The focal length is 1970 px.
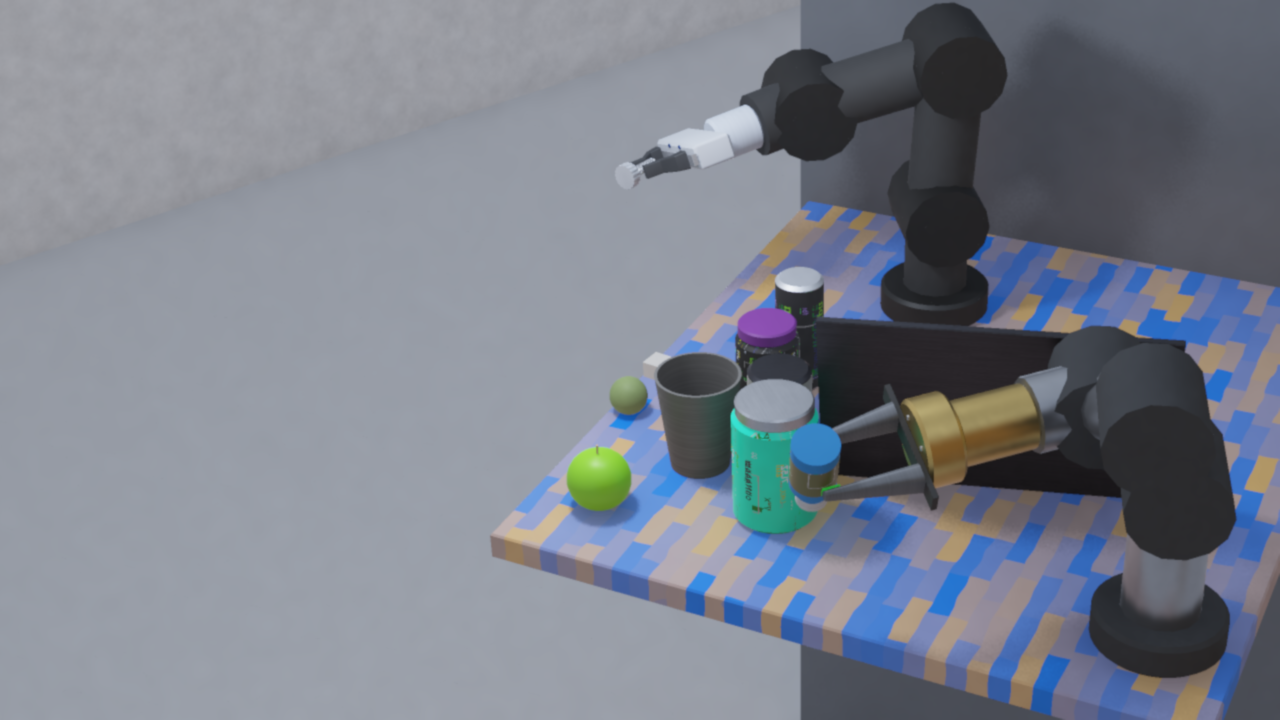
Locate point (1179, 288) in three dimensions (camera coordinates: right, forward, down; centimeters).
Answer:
(64.3, 234.8, -8.5)

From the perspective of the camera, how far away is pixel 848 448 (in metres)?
2.008

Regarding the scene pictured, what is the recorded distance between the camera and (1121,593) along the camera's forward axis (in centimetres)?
177.5

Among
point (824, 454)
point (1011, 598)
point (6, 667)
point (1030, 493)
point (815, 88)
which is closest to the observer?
point (824, 454)

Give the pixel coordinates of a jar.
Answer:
[768, 454]

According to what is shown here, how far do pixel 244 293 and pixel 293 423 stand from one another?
1.891 feet

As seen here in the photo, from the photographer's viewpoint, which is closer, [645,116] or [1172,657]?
[1172,657]

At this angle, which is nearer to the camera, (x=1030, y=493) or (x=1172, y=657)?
(x=1172, y=657)

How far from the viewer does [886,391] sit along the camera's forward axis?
1.797m

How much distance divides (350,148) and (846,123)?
2.931 metres

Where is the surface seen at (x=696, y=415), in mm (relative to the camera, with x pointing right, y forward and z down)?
(57, 1993, 56)

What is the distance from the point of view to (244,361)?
161.43 inches

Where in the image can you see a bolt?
(630, 174)

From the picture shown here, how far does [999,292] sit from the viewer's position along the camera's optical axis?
2358 millimetres

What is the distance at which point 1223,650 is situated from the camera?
69.33 inches

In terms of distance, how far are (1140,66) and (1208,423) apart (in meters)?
0.777

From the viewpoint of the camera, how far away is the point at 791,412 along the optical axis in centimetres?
189.7

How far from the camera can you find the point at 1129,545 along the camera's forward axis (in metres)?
1.738

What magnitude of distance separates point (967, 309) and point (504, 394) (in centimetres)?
179.9
